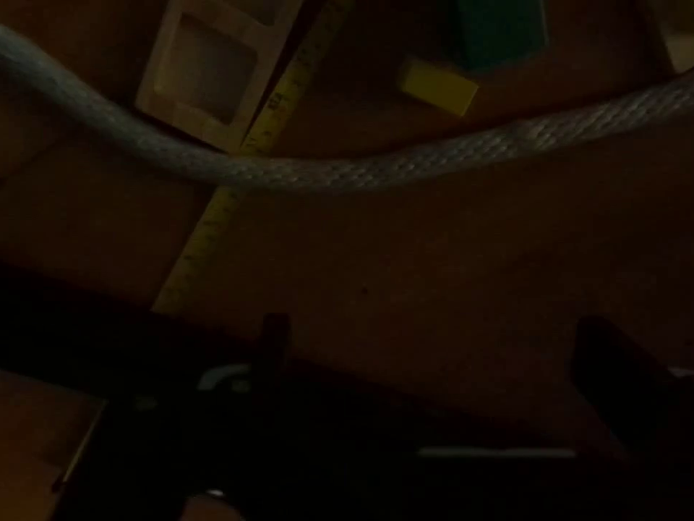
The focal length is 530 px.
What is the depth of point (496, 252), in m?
0.311
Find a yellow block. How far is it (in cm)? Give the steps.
Position in the image: (438, 87)
Edge pixels: (401, 69), (472, 100)
Span in the image = sqrt((472 - 401)**2 + (100 - 69)**2) = 77 px
Actual span ~ 3.6 cm
Distance = focal length * actual span / span in the image = 530 * 3.6 / 77 = 24.8 cm
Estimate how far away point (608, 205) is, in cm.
29.8
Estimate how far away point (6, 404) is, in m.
0.359
